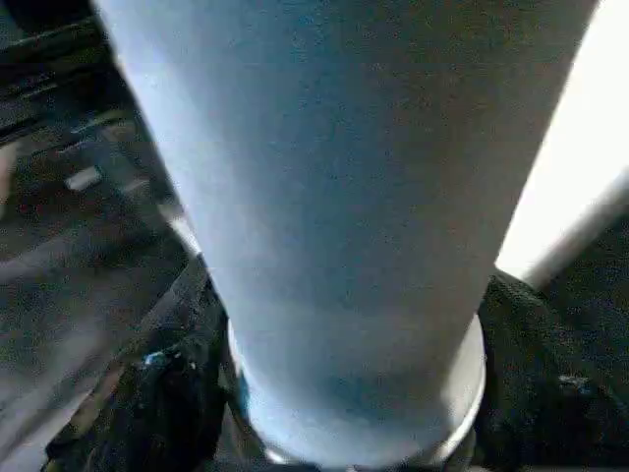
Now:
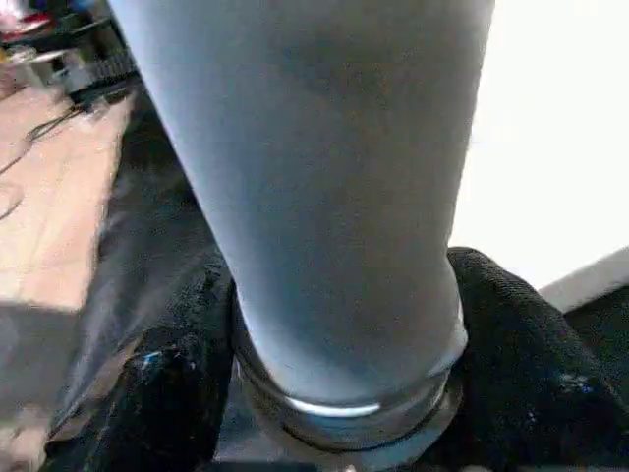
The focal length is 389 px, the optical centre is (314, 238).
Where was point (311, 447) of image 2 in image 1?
out of view
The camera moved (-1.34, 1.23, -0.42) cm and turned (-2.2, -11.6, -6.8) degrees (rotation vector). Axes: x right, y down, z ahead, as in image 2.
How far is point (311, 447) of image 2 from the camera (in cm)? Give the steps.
Same point in image 1: out of view, so can't triangulate
Estimated depth ~ 8.7 cm
